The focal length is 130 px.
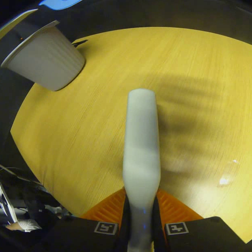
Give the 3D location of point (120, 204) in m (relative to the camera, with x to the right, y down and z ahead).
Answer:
(-0.007, 0.079, 0.098)

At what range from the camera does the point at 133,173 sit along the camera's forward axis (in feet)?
0.329

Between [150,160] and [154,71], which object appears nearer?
[150,160]

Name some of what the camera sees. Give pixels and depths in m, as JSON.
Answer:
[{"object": "broom", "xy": [141, 148], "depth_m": 0.110}, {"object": "wooden worktop", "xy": [204, 107], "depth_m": 0.187}]

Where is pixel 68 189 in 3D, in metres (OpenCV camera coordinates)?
(-0.135, 0.159, 0.243)

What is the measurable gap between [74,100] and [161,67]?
22.6 centimetres

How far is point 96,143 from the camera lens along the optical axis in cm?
24.6

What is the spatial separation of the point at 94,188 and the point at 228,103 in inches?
12.15

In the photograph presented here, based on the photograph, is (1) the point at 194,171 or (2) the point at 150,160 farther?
(1) the point at 194,171

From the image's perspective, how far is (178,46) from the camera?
0.251 meters

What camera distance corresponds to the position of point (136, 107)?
0.431 feet

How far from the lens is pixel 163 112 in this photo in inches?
8.32

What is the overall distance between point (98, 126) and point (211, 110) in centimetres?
21.2

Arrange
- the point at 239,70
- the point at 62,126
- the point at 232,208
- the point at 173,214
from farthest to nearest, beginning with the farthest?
the point at 62,126 → the point at 239,70 → the point at 232,208 → the point at 173,214

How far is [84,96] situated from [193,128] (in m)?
0.251

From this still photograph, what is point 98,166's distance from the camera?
9.08 inches

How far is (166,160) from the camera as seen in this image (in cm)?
18.6

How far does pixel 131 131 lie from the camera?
0.395ft
